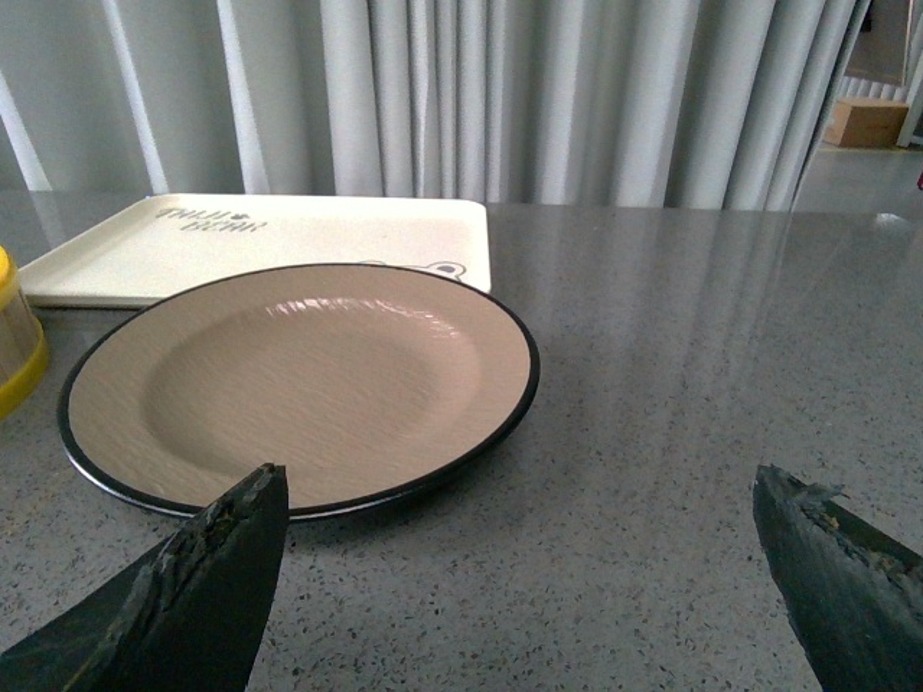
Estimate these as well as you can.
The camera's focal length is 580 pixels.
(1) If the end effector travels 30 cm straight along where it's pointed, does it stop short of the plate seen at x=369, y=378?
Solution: No
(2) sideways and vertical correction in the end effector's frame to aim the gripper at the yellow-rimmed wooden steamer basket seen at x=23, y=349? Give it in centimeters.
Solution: 26.6 cm left and 9.6 cm down
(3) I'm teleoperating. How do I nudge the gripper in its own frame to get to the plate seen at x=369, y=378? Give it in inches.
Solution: 2.4 in left, 4.1 in down and 7.8 in forward
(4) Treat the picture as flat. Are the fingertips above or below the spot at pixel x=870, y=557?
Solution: Above
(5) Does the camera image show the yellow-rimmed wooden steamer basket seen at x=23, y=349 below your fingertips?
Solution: No
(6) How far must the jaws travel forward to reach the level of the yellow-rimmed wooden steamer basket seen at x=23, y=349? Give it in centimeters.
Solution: 21.4 cm
